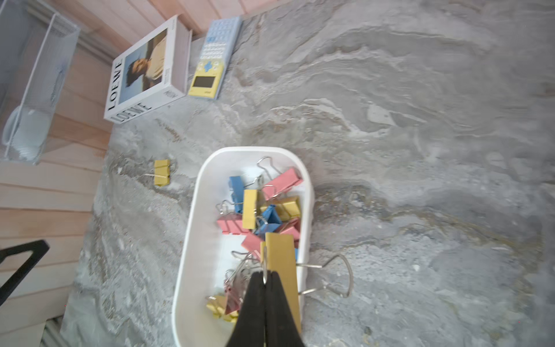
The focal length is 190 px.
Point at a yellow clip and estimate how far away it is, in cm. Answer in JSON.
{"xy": [288, 208], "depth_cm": 25.3}
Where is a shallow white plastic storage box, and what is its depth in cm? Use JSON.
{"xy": [207, 259], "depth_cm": 28.2}
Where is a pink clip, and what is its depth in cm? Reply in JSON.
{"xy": [282, 183], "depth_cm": 25.8}
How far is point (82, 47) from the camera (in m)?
0.548
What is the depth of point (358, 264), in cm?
22.5
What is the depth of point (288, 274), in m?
0.094
